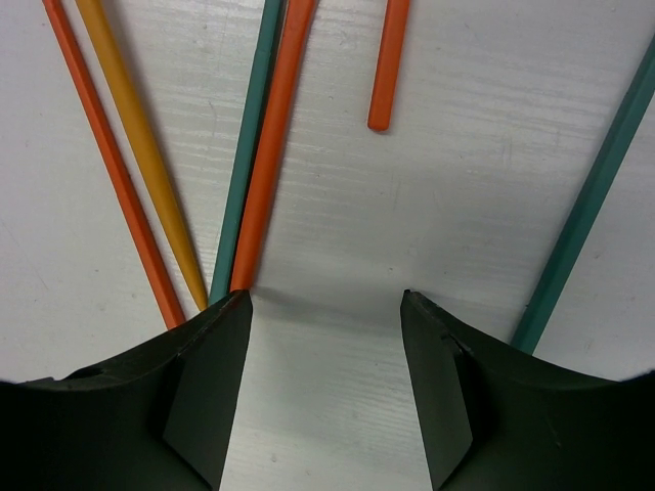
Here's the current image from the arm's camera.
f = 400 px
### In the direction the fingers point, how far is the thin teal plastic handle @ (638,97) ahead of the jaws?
28 millimeters

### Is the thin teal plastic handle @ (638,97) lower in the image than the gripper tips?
no

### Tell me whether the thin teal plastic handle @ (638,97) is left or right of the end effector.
right

